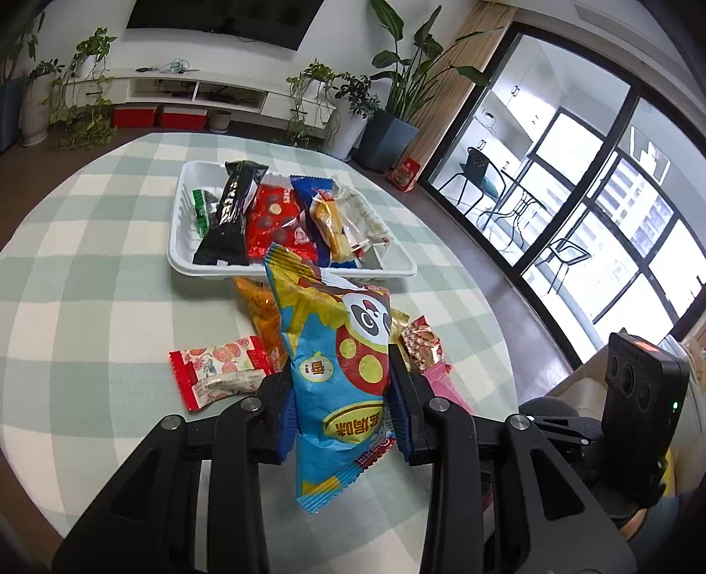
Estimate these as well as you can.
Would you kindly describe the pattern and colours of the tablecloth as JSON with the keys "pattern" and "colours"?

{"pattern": "checked", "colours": ["pale green", "white"]}

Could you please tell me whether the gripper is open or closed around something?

Closed around a snack bag

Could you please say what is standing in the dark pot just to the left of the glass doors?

It is a tall, leafy green plant.

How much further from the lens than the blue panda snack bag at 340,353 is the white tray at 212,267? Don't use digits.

eleven centimetres

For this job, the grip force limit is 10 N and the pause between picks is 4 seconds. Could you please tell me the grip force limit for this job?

10 N

